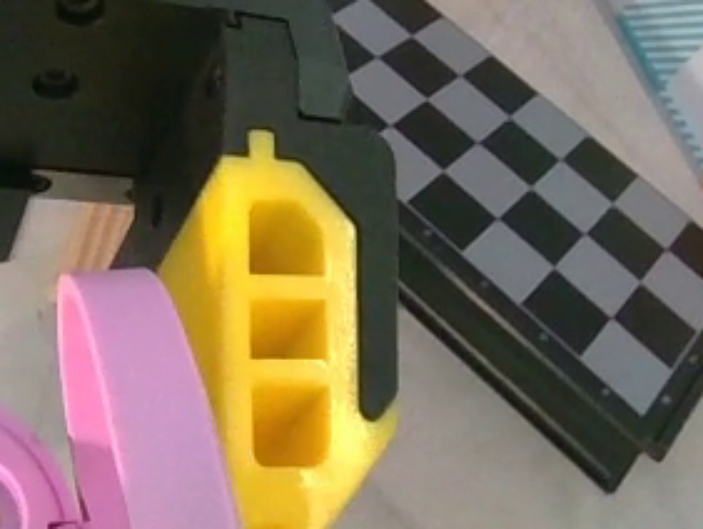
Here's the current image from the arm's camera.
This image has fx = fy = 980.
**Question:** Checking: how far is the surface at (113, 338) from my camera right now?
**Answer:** 74 mm

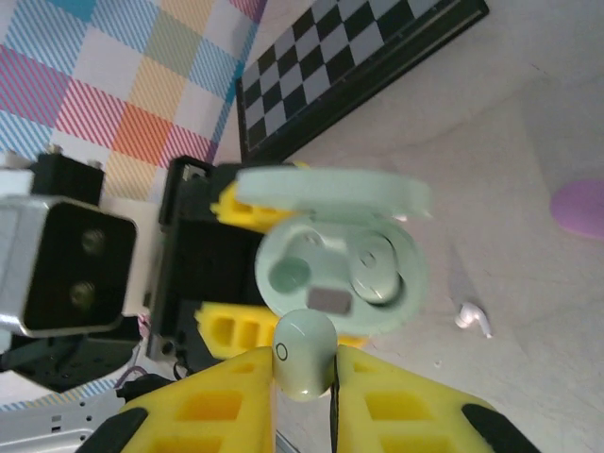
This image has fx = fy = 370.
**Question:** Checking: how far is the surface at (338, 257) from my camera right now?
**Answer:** 124 mm

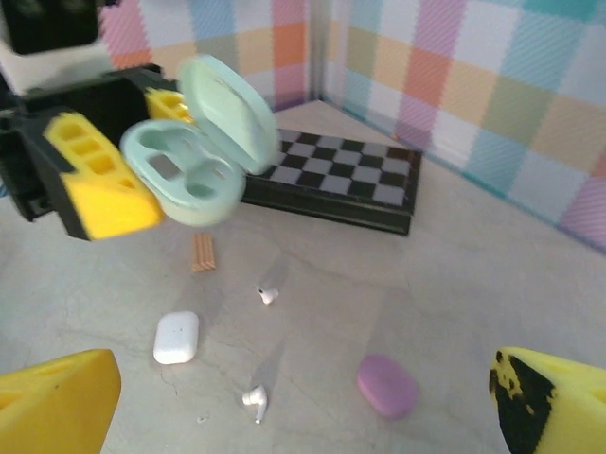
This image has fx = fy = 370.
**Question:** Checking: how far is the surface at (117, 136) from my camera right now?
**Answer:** 211 mm

